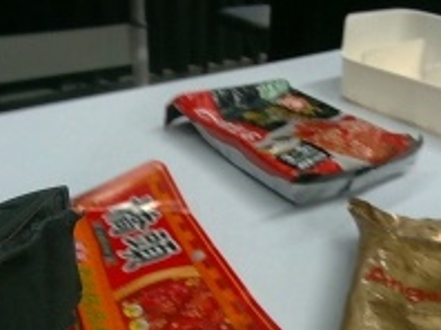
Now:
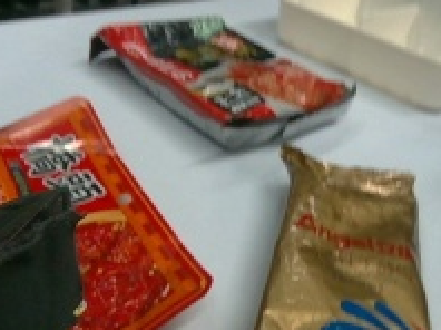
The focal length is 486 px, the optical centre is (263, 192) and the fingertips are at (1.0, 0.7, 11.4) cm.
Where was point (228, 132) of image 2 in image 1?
[296, 188]
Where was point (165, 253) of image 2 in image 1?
[237, 307]
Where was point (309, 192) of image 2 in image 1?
[378, 245]
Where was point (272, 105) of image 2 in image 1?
[339, 160]
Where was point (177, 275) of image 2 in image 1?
[248, 329]
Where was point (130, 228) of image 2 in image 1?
[203, 284]
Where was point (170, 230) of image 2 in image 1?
[241, 285]
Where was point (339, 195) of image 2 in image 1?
[410, 246]
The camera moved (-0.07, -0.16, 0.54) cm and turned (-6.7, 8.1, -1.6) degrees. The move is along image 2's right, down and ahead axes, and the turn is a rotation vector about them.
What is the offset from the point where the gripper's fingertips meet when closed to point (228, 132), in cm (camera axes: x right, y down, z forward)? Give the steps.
In image 1: (296, 188)
Lens distortion: small
Corrected for the turn = (296, 188) rotated by (6.7, -8.1, 1.6) degrees = (228, 131)
Disparity in y = 131 − 132 = -1 px, too small to triangulate
Estimated depth ≈ 32.0 cm
Right of the camera = (x − centre x) × depth ÷ focal length = (228 − 263) × 32.0 ÷ 486 = -2.3 cm
Down from the camera = (y − centre y) × depth ÷ focal length = (132 − 192) × 32.0 ÷ 486 = -4.0 cm
From the fingertips = (right, down, depth) − fingertips = (-2.3, -4.0, 32.0) − (1.0, 0.7, 11.4) = (-3.3, -4.7, 20.6) cm
Would closing now pinch that exact spot? no
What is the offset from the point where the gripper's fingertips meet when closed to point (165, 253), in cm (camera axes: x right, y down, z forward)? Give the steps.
In image 1: (237, 307)
Lens distortion: small
Corrected for the turn = (237, 307) rotated by (6.7, -8.1, 1.6) degrees = (166, 248)
Disparity in y = 248 − 253 = -5 px, too small to triangulate
Estimated depth ≈ 23.5 cm
Right of the camera = (x − centre x) × depth ÷ focal length = (165 − 263) × 23.5 ÷ 486 = -4.7 cm
Down from the camera = (y − centre y) × depth ÷ focal length = (253 − 192) × 23.5 ÷ 486 = 2.9 cm
From the fingertips = (right, down, depth) − fingertips = (-4.7, 2.9, 23.5) − (1.0, 0.7, 11.4) = (-5.7, 2.2, 12.1) cm
Would closing now pinch that exact spot? no
